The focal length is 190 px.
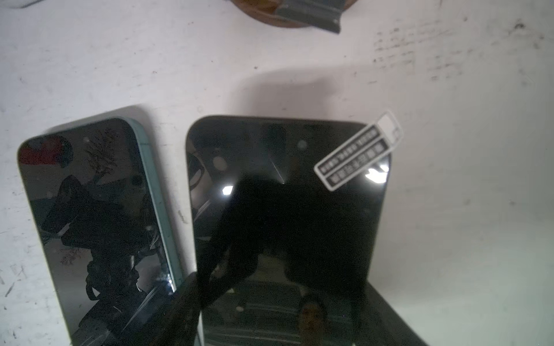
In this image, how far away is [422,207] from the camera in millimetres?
103

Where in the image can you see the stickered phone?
(287, 209)

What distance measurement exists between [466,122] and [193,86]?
14.3 cm

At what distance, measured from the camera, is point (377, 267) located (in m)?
0.107

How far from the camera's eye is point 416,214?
0.341 ft

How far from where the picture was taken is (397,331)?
6.0 centimetres

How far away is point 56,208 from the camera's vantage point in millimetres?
106

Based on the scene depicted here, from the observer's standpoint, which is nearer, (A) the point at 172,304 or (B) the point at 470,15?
(A) the point at 172,304

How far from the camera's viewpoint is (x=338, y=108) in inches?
4.01

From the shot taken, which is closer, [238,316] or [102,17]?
[238,316]

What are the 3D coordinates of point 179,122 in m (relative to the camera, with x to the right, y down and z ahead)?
(-0.053, -0.024, 0.107)

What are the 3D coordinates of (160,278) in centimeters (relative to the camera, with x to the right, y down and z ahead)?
(-6.3, 5.5, 10.6)

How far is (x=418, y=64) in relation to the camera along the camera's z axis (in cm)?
9.9

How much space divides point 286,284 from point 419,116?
10.0cm

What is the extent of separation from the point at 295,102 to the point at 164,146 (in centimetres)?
7.5

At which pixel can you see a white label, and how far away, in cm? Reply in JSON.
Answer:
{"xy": [356, 153], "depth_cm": 6.1}

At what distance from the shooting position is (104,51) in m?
0.107

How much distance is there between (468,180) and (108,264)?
19.8cm
